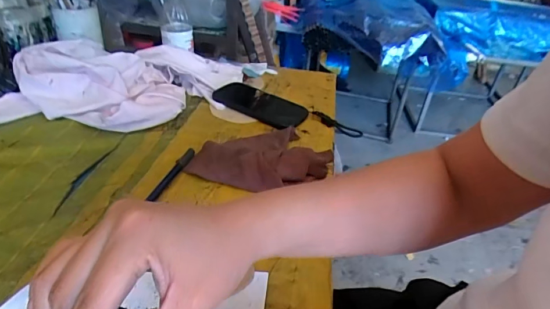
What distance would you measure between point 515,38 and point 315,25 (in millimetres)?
1003

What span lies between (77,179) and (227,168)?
7.28 inches

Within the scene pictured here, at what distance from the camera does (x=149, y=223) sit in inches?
7.53

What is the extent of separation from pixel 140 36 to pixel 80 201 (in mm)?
712

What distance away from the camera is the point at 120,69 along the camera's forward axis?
0.629 m

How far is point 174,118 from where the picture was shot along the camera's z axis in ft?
1.941

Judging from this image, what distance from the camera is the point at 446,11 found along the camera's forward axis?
1743 millimetres

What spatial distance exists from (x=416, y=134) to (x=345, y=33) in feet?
2.482

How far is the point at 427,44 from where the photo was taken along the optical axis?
1.395 metres

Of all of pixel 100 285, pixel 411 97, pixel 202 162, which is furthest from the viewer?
pixel 411 97

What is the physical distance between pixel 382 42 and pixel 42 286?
1374 millimetres

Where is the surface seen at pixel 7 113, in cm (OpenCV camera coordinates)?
(-39.8, -6.1, 55.4)

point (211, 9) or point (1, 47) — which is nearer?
point (1, 47)

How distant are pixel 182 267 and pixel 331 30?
1.365 m

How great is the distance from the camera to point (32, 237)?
0.387 metres

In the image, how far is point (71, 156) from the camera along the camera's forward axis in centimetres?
50.4

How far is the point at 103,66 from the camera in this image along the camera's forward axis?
617 millimetres

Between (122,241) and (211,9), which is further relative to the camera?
(211,9)

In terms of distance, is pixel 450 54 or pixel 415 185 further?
pixel 450 54

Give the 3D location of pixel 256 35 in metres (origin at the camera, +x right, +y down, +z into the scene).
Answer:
(-0.050, -0.317, 0.995)

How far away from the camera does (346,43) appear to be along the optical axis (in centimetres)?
142.9

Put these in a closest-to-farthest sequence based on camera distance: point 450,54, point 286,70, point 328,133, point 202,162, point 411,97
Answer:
1. point 202,162
2. point 328,133
3. point 286,70
4. point 450,54
5. point 411,97

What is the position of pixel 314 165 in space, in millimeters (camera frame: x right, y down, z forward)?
(52, 15, 498)
